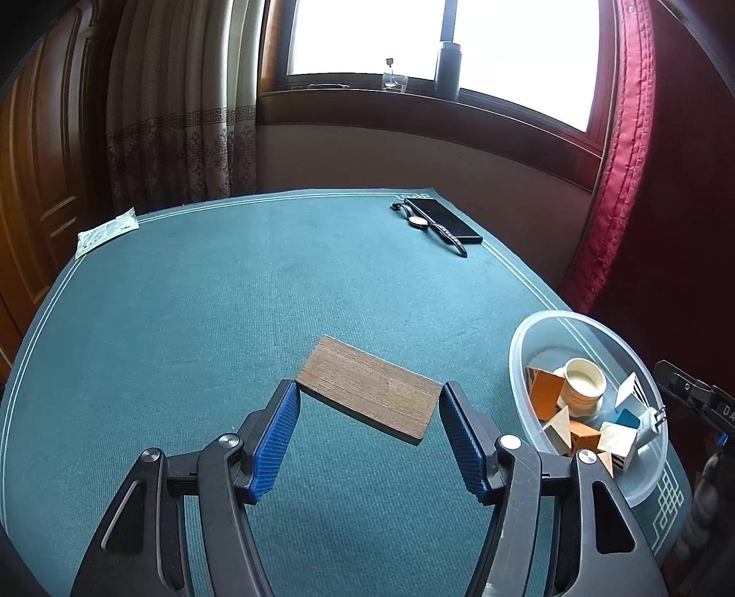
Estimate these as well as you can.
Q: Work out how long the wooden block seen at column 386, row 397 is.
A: around 5.8 centimetres
